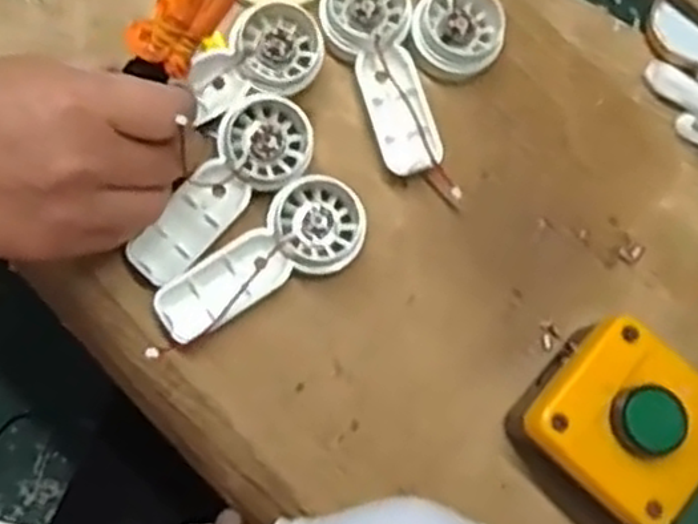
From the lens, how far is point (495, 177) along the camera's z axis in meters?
0.471

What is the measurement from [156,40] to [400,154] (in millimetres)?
144

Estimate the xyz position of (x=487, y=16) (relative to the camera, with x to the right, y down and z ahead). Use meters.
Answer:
(0.074, -0.131, 0.474)

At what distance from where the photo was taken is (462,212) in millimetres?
465

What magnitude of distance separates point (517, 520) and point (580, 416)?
0.248 feet

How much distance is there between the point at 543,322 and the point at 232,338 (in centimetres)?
15.6

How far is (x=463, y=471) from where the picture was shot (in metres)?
0.447

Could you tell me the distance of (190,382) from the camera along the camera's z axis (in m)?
0.434

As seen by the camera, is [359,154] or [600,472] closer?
[600,472]

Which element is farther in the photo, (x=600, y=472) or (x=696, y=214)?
(x=696, y=214)

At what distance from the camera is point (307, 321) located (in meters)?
0.446

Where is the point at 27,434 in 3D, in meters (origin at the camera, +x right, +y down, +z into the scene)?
(-0.393, 0.210, 1.076)

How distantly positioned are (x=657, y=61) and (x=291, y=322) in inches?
9.77

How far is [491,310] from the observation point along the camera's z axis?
46.1 centimetres

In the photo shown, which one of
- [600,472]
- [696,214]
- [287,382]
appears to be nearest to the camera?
[600,472]

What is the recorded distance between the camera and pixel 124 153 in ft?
1.201

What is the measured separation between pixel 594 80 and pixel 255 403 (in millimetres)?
251

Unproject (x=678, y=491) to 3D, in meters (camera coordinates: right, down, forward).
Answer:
(0.137, 0.095, 0.401)

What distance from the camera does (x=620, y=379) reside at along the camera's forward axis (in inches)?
15.99

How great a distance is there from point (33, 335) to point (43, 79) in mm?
800

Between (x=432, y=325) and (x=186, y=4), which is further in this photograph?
(x=432, y=325)

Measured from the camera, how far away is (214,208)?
1.461 ft

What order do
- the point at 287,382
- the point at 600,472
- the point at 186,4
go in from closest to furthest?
the point at 186,4 < the point at 600,472 < the point at 287,382
